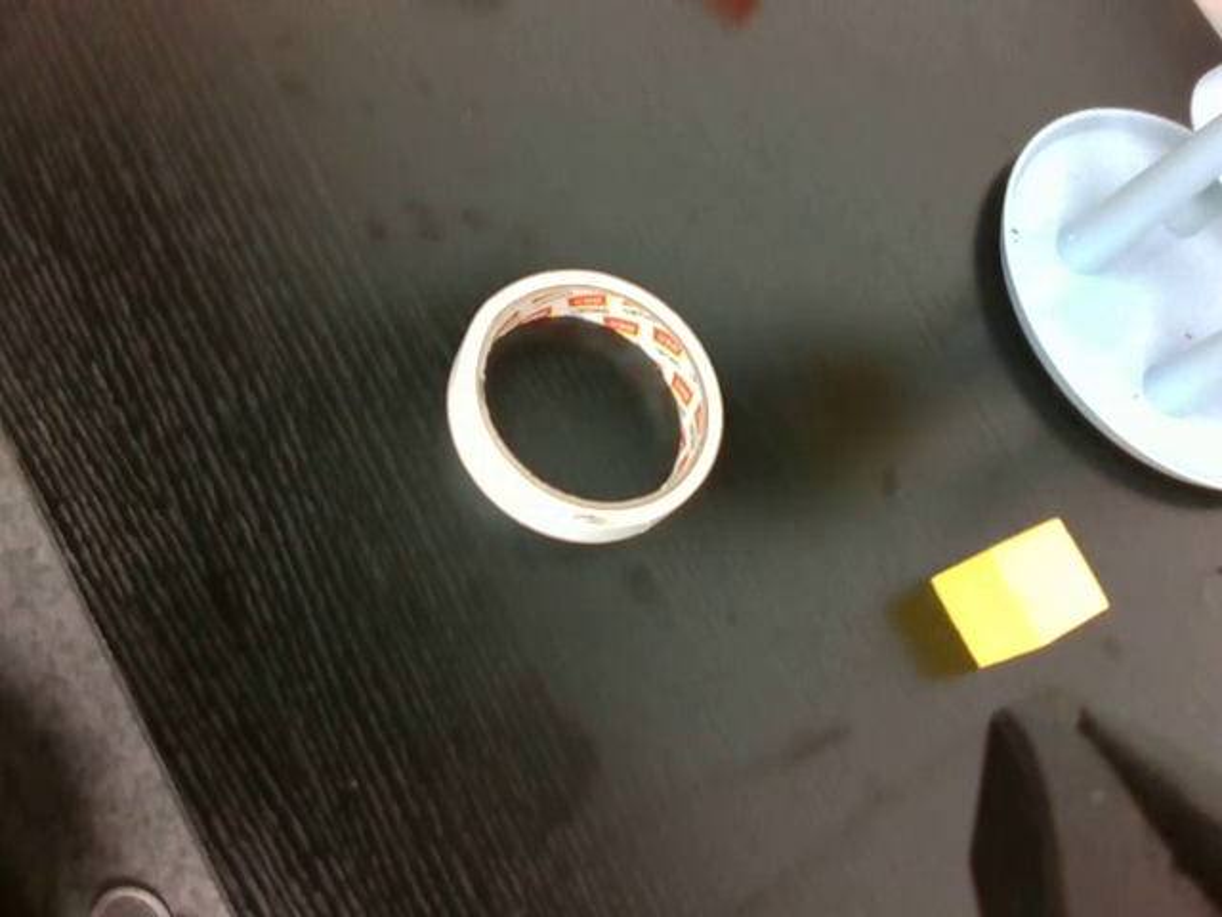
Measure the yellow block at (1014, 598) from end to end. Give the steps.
True span ≈ 4.6 cm
Edge pixels: (957, 627), (1085, 563)
Span in the image = √((1085 − 957)² + (627 − 563)²) = 143 px
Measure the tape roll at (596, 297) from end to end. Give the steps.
True span ≈ 8.8 cm
Edge pixels: (482, 306), (680, 505)
Span in the image = √((680 − 482)² + (505 − 306)²) = 281 px
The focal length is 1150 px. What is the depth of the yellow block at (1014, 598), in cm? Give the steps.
Depth = focal length × true span / span in the image = 1150 × 4.6 / 143 = 37.0 cm
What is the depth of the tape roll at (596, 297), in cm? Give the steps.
Depth = focal length × true span / span in the image = 1150 × 8.8 / 281 = 36.0 cm
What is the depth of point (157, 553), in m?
0.317
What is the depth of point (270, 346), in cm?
34.8
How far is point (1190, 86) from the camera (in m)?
0.555
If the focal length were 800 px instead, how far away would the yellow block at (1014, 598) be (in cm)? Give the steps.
Depth = focal length × true span / span in the image = 800 × 4.6 / 143 = 25.7 cm
